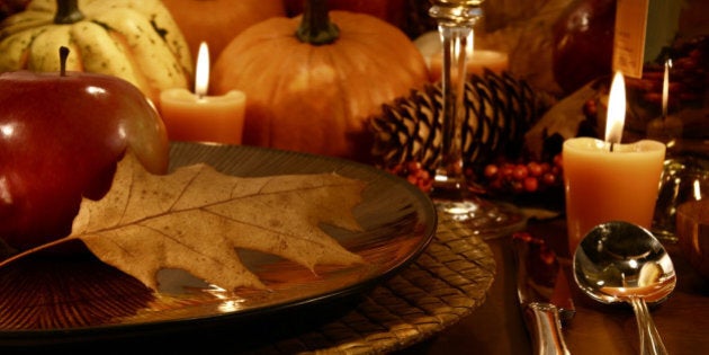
Taking the candle flame seen at <616, 109> as the reference, the pine cone seen at <481, 123> is farther away by 13.7 centimetres.
Of the two, the red berry cluster seen at <523, 176> and pixel <224, 195>, the one nearest the camera is pixel <224, 195>.
As far as I can tell, the orange pillar candle seen at <610, 176> is 75.1 centimetres from the camera.
Pixel <218, 239> has a depth from the camera of 61.8 centimetres.
The z-distance from the camera to pixel <135, 232> is 61.7 centimetres.
The distance of the red berry cluster seen at <523, 176> from the pine cone seen at <481, 123> is about 6.2 centimetres.
